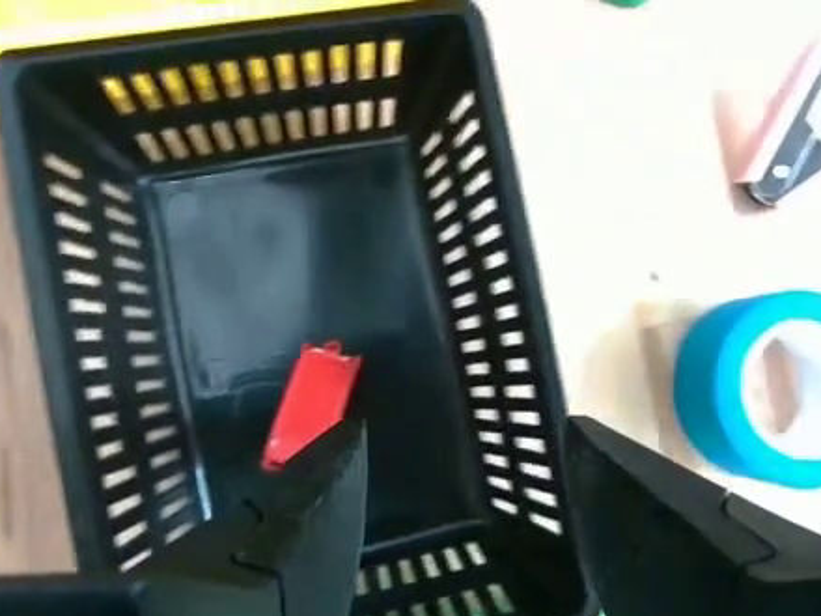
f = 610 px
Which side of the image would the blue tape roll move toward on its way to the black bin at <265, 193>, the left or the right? Left.
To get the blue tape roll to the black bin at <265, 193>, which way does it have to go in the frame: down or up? Up.
